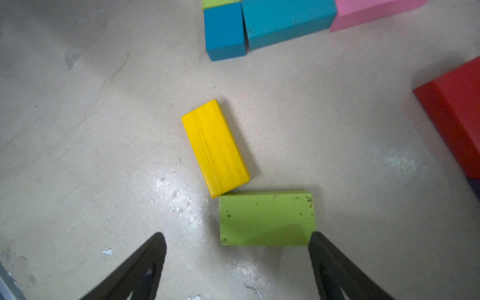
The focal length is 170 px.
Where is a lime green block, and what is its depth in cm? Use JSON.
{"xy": [262, 218], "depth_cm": 10.9}
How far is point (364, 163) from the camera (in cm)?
11.6
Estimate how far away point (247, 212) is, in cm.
11.1
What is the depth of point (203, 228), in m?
0.130
